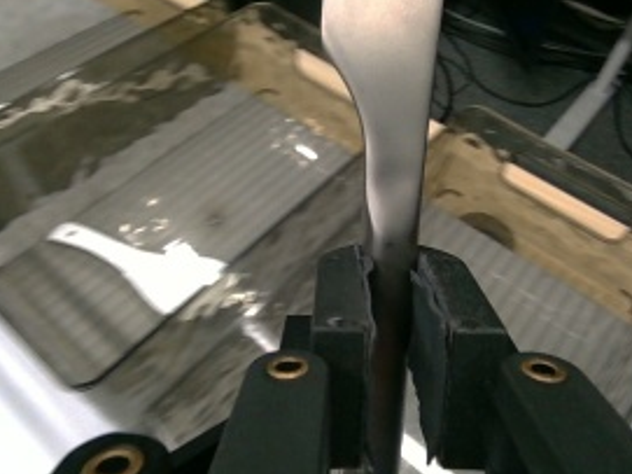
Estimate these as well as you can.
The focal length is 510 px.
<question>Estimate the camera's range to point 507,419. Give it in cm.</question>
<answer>Point 507,419 sits about 6.3 cm away.</answer>
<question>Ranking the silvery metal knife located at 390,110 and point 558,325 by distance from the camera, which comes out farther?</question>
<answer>Point 558,325, by depth.</answer>
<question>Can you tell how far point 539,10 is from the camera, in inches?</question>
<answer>53.2 in, roughly.</answer>
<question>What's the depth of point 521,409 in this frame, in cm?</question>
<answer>Looks like 6.0 cm.</answer>
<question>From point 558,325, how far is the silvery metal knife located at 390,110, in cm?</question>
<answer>I get 26.3 cm.</answer>
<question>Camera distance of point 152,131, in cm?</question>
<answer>It's roughly 39.3 cm from the lens.</answer>
